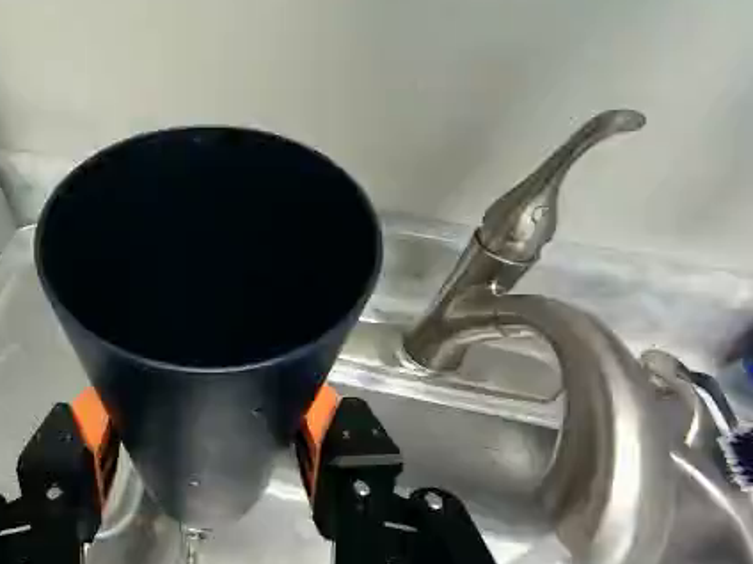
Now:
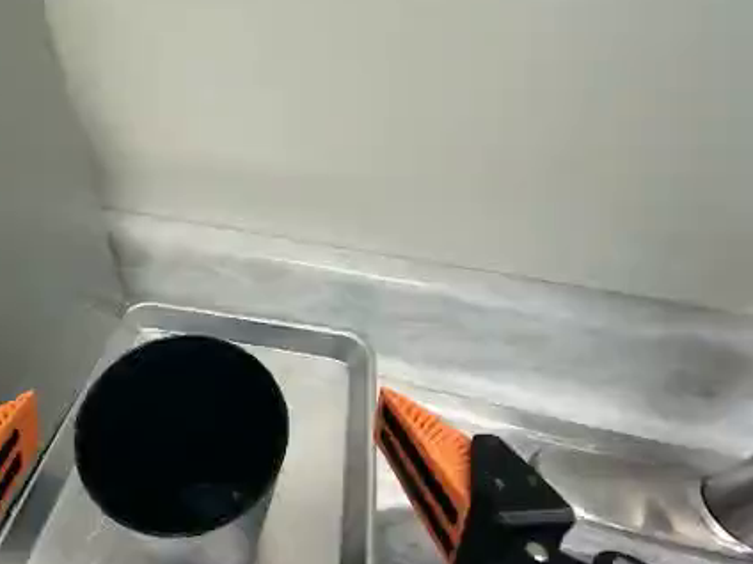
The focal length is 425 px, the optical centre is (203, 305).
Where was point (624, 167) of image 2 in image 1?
[333, 112]
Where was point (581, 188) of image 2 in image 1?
[313, 128]
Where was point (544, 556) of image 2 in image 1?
on the gripper
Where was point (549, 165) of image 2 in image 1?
[289, 112]
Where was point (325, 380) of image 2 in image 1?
hidden
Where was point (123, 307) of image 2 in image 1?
[11, 228]
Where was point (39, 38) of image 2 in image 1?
out of view
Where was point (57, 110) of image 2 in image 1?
out of view
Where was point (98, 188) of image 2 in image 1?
out of view
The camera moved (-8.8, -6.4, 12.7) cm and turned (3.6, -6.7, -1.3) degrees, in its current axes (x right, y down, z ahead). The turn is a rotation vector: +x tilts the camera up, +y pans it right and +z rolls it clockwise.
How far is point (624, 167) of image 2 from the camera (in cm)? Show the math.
Match in image 1: (333, 112)
Lens distortion: too large to triangulate
Estimated depth ≈ 25.1 cm
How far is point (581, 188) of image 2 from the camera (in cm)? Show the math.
Match in image 1: (313, 128)
Lens distortion: small
Corrected for the turn = (313, 128) rotated by (-3.6, 6.7, 1.3) degrees = (368, 156)
Parallax in x = 368 − 581 = -213 px
Pixels from centre = 368 − 203 = 165 px
Depth = (focal length × move right − pixels from centre × move ahead) ÷ parallax = (425 × (-8.8) − 165 × 12.7) ÷ (-213) = (-3740 − 2095.5) ÷ (-213) = -5835.5 ÷ (-213) = 27.4 cm
